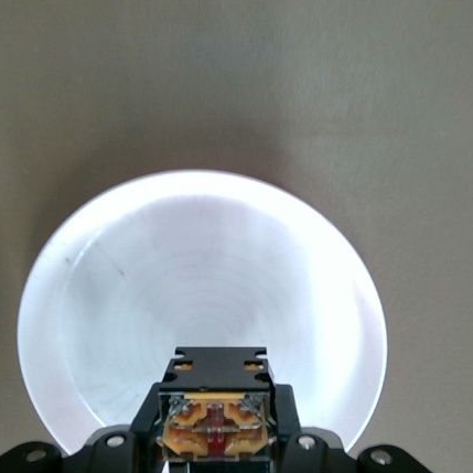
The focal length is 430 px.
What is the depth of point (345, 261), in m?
0.206
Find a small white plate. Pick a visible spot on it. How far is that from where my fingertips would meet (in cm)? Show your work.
Where the fingertips would meet: pixel (224, 410), depth ≈ 16.4 cm
Small white plate: pixel (178, 258), depth ≈ 21.5 cm
Forward = object depth − fingertip depth = 21.5 − 16.4 = 5.1 cm
Right of the fingertips ≈ -2.7 cm
Down from the fingertips ≈ -5.8 cm
Distance = √(forward² + right² + down²) = √(5.1² + (-2.7)² + (-5.8)²) = 8.2 cm
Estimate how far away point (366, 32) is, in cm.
19.3
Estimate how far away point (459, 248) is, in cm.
21.6
